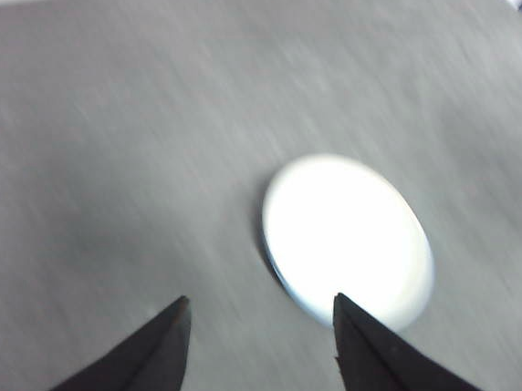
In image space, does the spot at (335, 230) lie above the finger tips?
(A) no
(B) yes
B
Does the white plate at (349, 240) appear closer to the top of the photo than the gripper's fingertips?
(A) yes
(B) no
A
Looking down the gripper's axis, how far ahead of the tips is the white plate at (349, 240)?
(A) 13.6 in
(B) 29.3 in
A
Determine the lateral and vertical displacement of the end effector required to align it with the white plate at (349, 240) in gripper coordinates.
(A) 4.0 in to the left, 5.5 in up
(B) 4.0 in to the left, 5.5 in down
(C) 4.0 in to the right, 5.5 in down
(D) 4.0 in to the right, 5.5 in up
C
